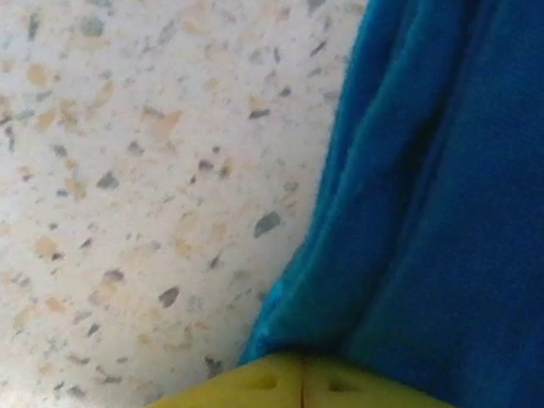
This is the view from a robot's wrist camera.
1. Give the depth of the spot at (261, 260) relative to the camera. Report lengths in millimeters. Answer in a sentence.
Its depth is about 88 mm.
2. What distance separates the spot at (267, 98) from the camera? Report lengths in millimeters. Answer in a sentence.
The depth is 78 mm.
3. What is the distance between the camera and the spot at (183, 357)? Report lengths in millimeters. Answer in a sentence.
I'd say 93 mm.
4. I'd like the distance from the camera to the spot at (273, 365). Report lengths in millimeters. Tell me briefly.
About 85 mm from the camera.
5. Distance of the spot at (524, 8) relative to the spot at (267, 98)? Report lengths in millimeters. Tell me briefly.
Approximately 36 mm.
